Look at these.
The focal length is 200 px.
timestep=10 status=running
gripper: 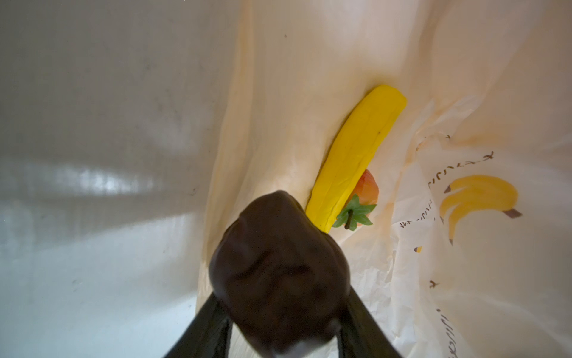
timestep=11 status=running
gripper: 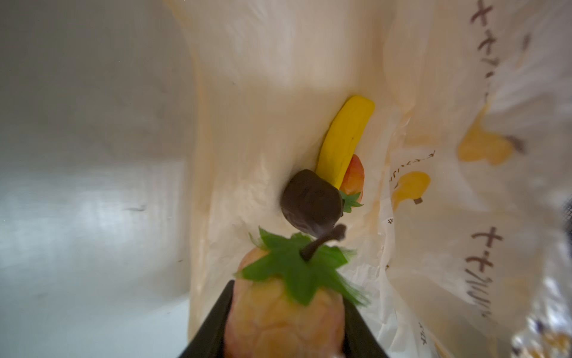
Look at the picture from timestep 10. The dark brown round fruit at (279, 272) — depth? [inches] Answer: About 2.7 in
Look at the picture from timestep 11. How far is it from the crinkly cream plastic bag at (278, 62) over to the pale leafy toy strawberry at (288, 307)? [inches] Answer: About 5.1 in
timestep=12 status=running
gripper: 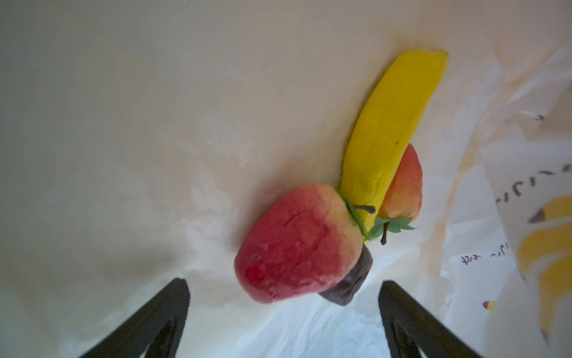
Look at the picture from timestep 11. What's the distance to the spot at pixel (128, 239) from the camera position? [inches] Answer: About 4.4 in
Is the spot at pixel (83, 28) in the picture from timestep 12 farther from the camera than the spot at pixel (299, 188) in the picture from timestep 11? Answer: No
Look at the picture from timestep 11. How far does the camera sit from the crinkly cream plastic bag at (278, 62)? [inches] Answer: About 5.2 in
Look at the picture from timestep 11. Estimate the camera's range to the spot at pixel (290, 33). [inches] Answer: About 5.1 in
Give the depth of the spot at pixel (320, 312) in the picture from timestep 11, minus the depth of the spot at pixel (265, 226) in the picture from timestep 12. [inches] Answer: -1.3 in
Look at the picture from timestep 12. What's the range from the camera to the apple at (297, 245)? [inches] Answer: About 3.8 in
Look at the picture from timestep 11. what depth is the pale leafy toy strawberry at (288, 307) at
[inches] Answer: About 2.6 in
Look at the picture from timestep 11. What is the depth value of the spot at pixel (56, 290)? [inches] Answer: About 3.8 in
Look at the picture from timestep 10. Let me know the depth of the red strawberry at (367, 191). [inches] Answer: About 8.0 in
